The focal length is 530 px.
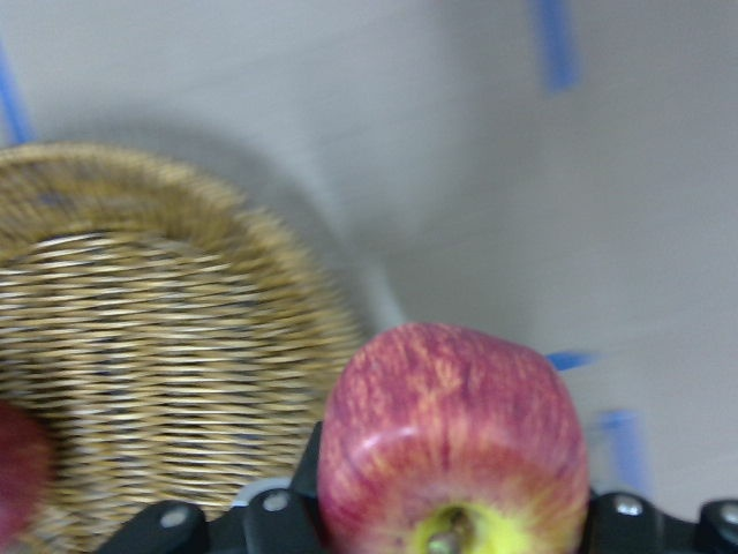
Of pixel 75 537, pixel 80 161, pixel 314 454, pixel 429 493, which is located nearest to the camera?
pixel 429 493

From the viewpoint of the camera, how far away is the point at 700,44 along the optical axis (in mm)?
235

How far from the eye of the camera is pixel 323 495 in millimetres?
116

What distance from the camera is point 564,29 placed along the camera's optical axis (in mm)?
235

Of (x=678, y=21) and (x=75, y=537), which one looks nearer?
(x=678, y=21)

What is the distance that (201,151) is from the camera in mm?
248

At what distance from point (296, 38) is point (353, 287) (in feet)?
0.38

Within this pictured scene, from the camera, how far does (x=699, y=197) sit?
0.24 m

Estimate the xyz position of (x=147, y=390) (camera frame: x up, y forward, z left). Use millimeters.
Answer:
(-54, 253, 108)

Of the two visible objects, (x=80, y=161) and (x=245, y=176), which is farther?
(x=245, y=176)

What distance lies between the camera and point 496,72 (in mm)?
239

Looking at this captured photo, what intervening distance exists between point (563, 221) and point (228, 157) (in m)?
0.16

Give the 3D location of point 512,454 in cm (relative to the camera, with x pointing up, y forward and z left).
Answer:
(-3.4, 10.2, -2.6)

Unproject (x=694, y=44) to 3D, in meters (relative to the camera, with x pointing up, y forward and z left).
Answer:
(0.103, 0.235, -0.142)

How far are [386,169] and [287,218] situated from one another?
0.170 ft

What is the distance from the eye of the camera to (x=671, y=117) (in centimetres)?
23.9

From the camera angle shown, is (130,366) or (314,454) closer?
(314,454)

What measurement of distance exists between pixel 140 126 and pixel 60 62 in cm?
4.6

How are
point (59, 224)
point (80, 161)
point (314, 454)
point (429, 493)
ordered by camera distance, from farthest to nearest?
1. point (59, 224)
2. point (80, 161)
3. point (314, 454)
4. point (429, 493)

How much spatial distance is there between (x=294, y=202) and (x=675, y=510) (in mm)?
192

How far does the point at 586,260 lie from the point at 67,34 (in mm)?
259

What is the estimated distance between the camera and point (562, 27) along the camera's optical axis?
0.23 m

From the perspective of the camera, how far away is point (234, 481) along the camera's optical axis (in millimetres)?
255
